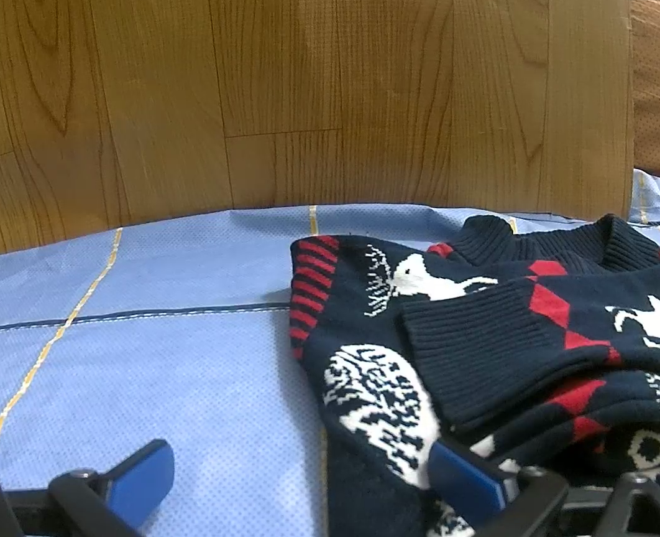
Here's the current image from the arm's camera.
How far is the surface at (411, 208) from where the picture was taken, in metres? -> 0.361m
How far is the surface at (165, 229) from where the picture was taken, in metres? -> 0.364m
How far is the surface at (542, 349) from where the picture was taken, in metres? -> 0.183m
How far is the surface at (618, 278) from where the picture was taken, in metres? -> 0.232m
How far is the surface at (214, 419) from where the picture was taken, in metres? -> 0.188m
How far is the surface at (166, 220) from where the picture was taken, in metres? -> 0.379m
